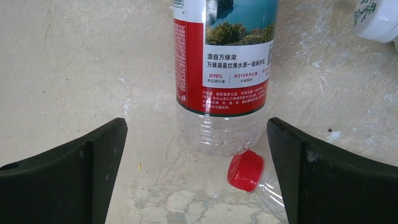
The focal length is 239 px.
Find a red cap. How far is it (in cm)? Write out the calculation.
Position in the image: (245, 172)
Endpoints: (239, 188), (252, 151)
Size in the image = √((252 − 239)² + (188 − 151)²) = 39 px
Real size ≈ 3.1 cm
Distance from the camera = focal length × real size ÷ size in the image = 239 × 3.1 ÷ 39 = 19.0 cm
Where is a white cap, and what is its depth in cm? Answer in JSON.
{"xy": [385, 11], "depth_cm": 12.1}
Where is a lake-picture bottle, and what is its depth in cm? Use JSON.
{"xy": [225, 44], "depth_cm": 12.6}
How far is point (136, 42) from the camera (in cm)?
19.8
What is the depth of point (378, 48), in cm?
17.0
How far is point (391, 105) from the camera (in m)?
0.186
